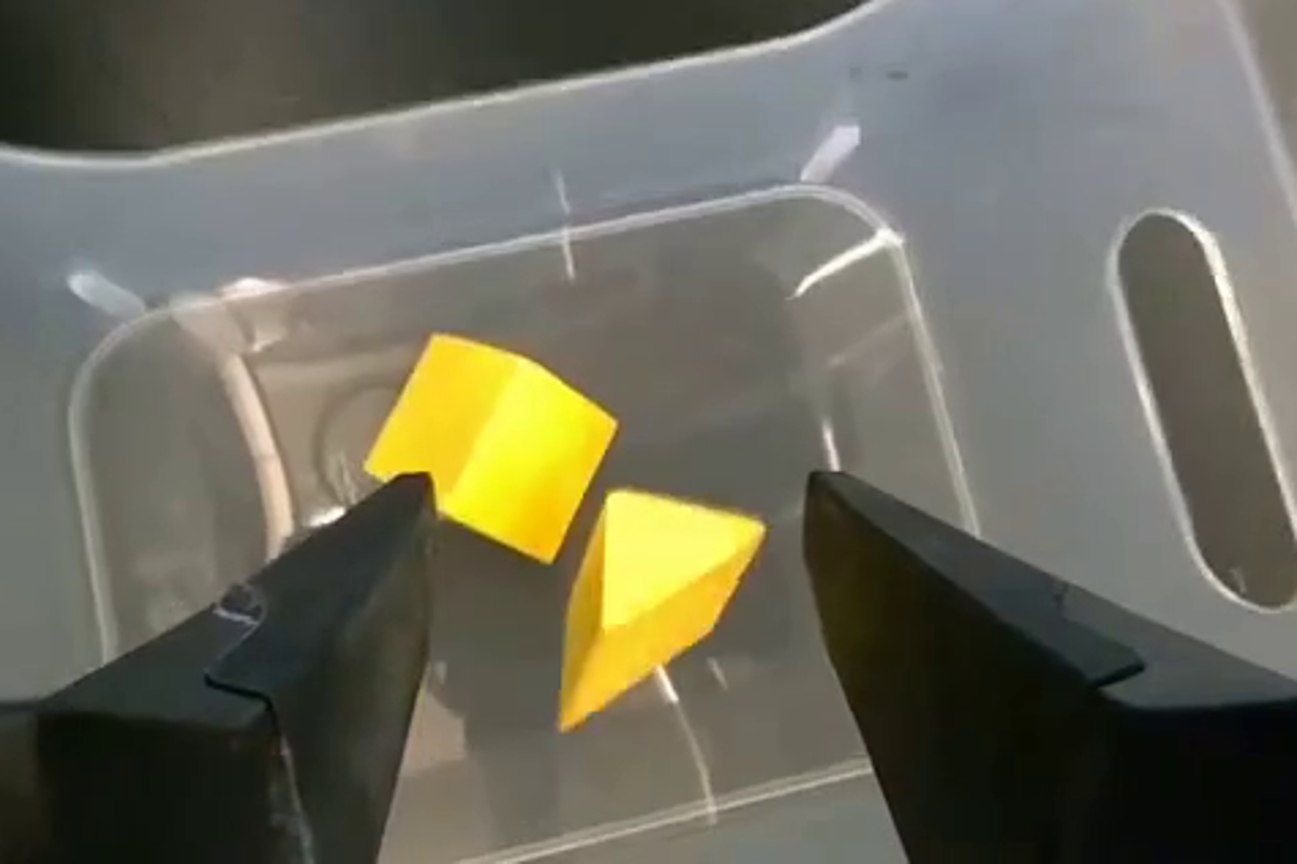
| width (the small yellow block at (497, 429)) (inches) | 1.6 |
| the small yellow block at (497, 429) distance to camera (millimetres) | 164 |
